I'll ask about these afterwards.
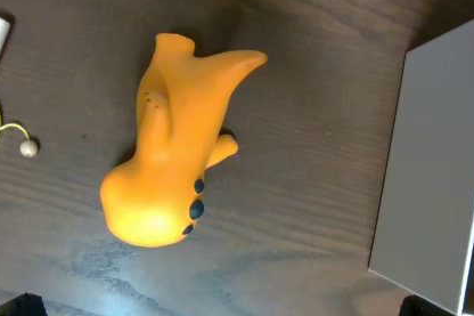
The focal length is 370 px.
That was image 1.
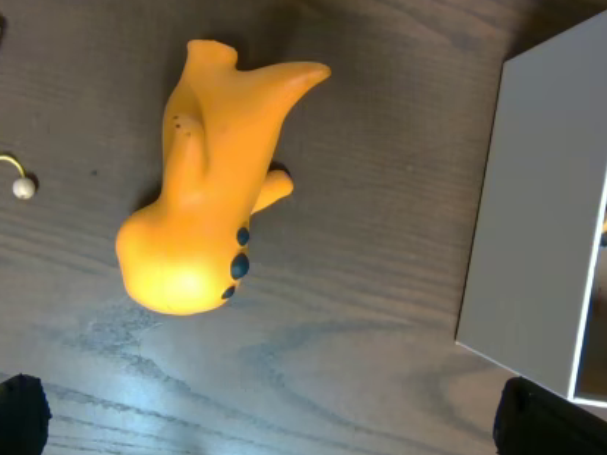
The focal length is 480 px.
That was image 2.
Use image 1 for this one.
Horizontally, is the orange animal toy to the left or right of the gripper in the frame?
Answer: Left.
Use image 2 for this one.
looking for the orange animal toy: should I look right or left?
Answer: Left.
